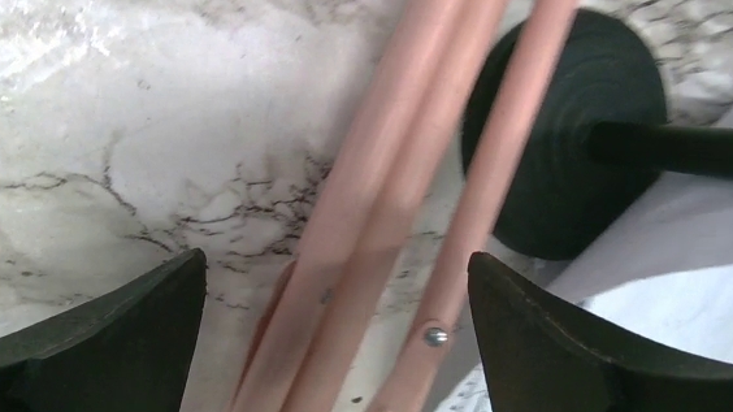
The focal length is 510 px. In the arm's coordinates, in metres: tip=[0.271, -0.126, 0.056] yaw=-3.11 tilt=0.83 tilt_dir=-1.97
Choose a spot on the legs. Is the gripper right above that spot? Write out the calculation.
Legs: pixel (394, 206)
Spot straight below the gripper: (335, 263)
Error right in the image ≈ 0.017 m
Error up in the image ≈ 0.015 m
Image right, in the arm's axes = (cos(yaw), sin(yaw)) = (cos(-3.11), sin(-3.11)) = (-1.000, -0.032)
Image up, in the arm's axes = (-sin(yaw), cos(yaw)) = (0.032, -1.000)
Move = error right × image right + error up × image up = 0.017 × (-1.000, -0.032) + 0.015 × (0.032, -1.000) = (-0.017, -0.016) m
Target = tip + move = (0.271, -0.126) + (-0.017, -0.016) = (0.254, -0.142) m
Distance to move = √((-0.017)² + (-0.016)²) = 0.023 m
Lined up (within 0.02 m)? 0.023 ≥ 0.02, so no
